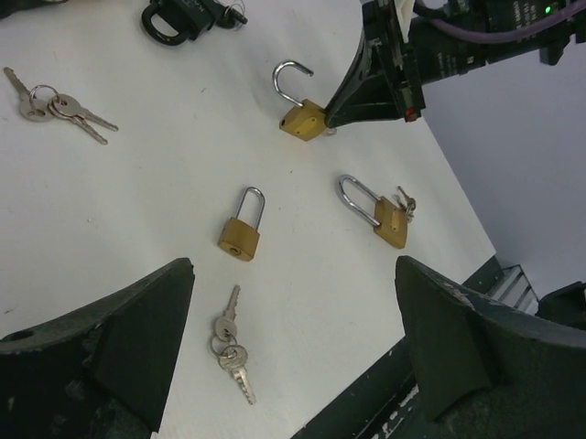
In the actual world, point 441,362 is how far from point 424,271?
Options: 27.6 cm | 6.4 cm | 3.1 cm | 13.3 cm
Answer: 3.1 cm
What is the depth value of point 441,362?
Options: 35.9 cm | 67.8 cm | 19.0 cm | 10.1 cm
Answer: 10.1 cm
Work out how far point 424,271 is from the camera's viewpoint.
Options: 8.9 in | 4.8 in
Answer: 4.8 in
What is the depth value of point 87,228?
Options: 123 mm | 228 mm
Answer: 228 mm
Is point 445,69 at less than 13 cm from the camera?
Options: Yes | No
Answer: No
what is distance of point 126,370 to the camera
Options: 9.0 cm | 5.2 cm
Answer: 9.0 cm
